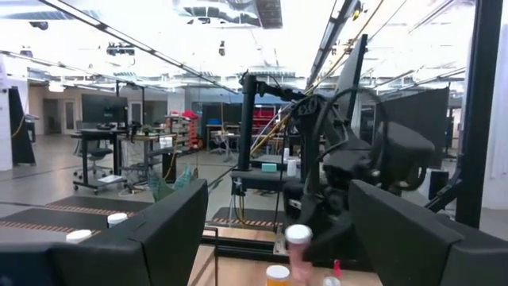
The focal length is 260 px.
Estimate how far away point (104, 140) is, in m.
3.95
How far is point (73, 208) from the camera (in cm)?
307.0
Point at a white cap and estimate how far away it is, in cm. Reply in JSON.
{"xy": [298, 231], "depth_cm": 28.7}
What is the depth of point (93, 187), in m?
3.59
